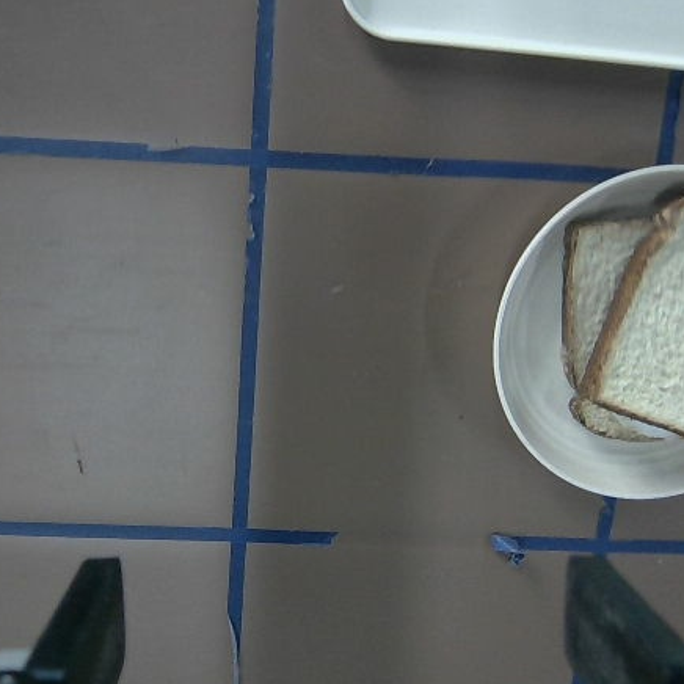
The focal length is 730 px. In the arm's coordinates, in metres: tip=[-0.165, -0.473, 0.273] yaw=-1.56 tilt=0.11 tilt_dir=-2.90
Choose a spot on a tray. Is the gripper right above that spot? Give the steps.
Tray: pixel (673, 2)
Spot straight below the gripper: (290, 310)
Gap right in the picture ≈ 0.218 m
Gap up in the picture ≈ 0.178 m
Picture right, in the arm's axes = (cos(yaw), sin(yaw)) = (cos(-1.56), sin(-1.56)) = (0.011, -1.000)
Picture up, in the arm's axes = (-sin(yaw), cos(yaw)) = (1.000, 0.011)
Move = gap right × picture right + gap up × picture up = 0.218 × (0.011, -1.000) + 0.178 × (1.000, 0.011) = (0.180, -0.216) m
Goal = tip + move = (-0.165, -0.473) + (0.180, -0.216) = (0.015, -0.689) m
Distance to move = √(0.180² + (-0.216)²) = 0.281 m
Lined up (within 0.02 m)? 0.281 ≥ 0.02, so no
